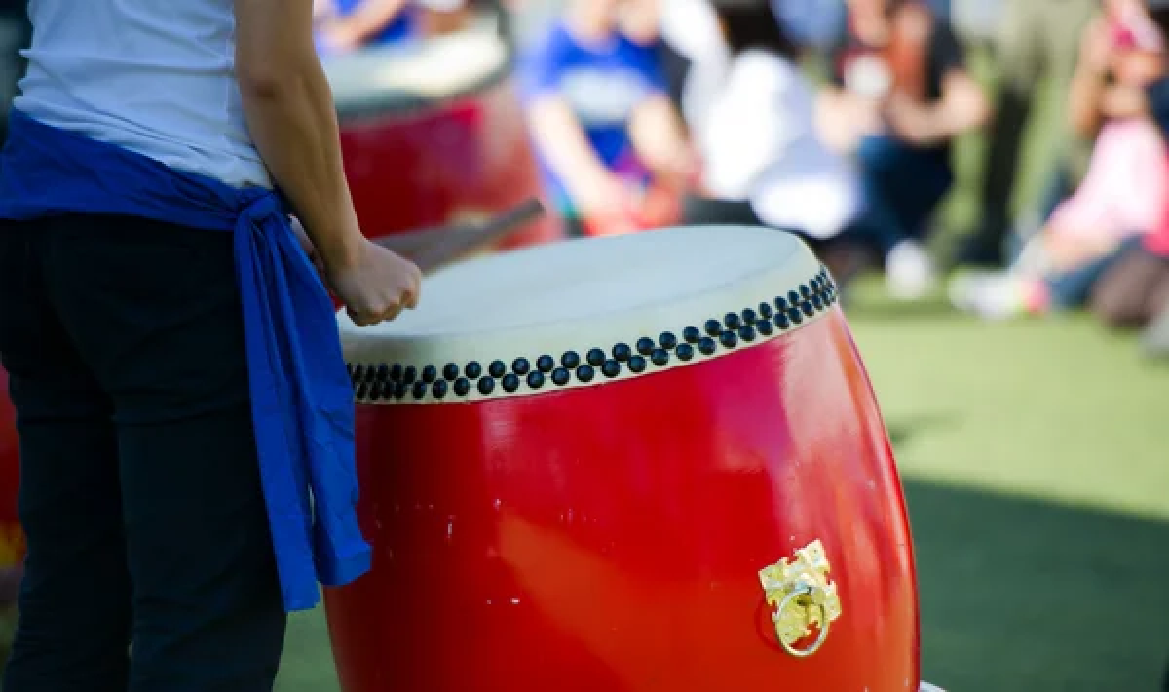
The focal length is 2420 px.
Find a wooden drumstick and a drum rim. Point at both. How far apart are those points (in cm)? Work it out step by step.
Wooden drumstick: pixel (458, 236), depth ≈ 310.5 cm
Drum rim: pixel (597, 359), depth ≈ 274.7 cm
Offset in the image plane ≈ 23.5 cm
Depth offset = 310.5 - 274.7 = 35.8 cm
Distance = √(offset in the image plane² + depth offset²) = √(23.5² + 35.8²) = 42.8 cm
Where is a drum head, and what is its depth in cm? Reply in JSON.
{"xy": [589, 312], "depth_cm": 280.4}
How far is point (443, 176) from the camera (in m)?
4.518
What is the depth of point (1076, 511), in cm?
439.4
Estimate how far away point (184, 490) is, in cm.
252.7
